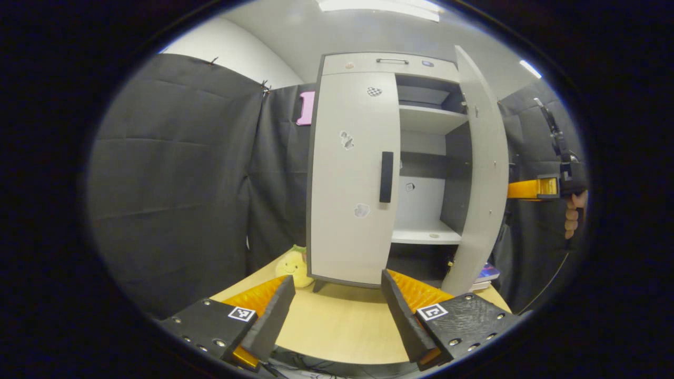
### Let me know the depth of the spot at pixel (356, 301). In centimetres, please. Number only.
54.4

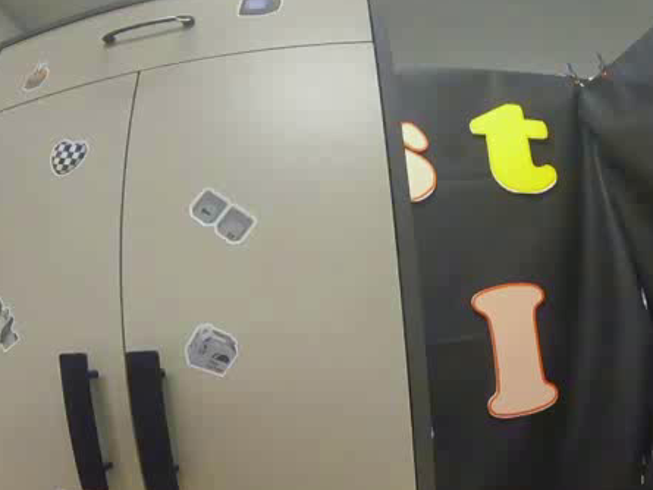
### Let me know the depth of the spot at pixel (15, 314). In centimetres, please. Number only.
41.2

